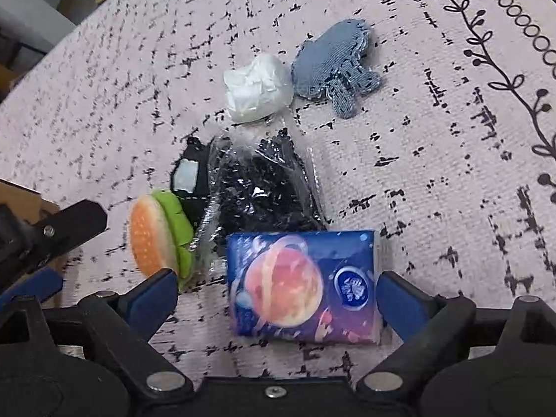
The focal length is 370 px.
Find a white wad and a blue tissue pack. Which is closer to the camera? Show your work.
White wad: pixel (258, 88), depth ~ 21.7 cm
Blue tissue pack: pixel (299, 290), depth ~ 15.5 cm
Comparison: 15.5 < 21.7
Answer: blue tissue pack
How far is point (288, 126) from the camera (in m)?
0.228
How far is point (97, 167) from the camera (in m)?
0.321
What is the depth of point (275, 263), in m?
0.161
